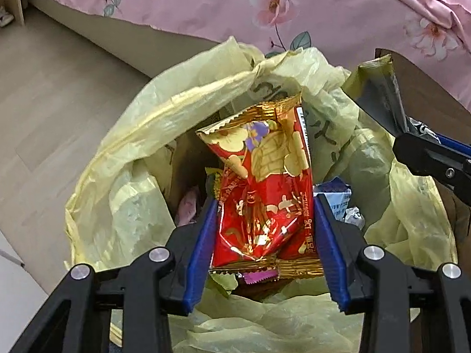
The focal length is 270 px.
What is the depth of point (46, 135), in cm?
63.8
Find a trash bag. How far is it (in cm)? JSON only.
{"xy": [150, 157], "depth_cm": 16.4}
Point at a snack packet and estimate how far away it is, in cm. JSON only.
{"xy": [265, 216], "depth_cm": 11.1}
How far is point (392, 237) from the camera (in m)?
0.175
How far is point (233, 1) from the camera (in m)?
0.532
